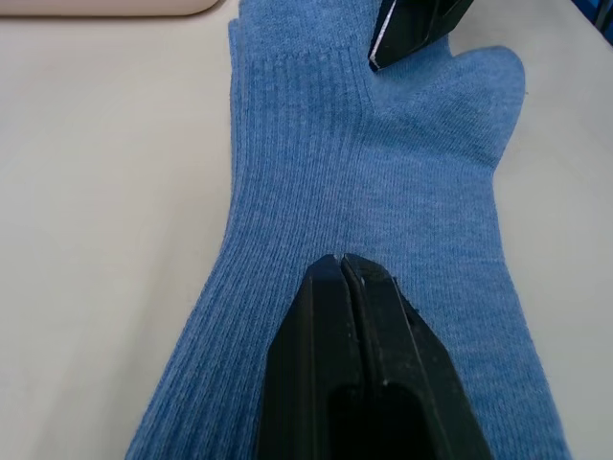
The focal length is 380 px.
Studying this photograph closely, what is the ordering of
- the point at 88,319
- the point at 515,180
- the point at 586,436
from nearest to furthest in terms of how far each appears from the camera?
the point at 586,436 < the point at 88,319 < the point at 515,180

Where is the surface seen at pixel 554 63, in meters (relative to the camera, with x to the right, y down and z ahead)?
(0.116, -0.076, 0.173)

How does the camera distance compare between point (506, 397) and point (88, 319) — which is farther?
point (88, 319)

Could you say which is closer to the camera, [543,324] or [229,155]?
[543,324]

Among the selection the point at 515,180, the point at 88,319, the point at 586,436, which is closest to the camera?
the point at 586,436

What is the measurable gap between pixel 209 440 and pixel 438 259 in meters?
0.069

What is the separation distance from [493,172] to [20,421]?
145mm

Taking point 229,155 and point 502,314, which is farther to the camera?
point 229,155

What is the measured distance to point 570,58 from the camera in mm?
175

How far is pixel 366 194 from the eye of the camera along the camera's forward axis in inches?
4.47

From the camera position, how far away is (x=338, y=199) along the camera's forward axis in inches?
4.41

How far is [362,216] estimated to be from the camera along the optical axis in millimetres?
110

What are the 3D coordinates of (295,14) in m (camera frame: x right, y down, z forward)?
(-0.002, -0.068, 0.120)

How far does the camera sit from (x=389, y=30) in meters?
0.120

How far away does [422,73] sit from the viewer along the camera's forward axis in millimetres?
126

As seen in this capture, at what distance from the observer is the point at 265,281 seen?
3.71 inches

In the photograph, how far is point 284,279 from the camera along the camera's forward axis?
0.096m

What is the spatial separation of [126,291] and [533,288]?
11.0cm

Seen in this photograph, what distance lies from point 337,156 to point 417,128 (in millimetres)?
27

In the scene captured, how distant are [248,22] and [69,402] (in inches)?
4.65

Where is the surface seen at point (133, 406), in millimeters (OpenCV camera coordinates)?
(-38, 40, 84)

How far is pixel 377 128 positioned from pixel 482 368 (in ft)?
0.243

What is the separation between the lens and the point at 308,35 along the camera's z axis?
11.9 cm
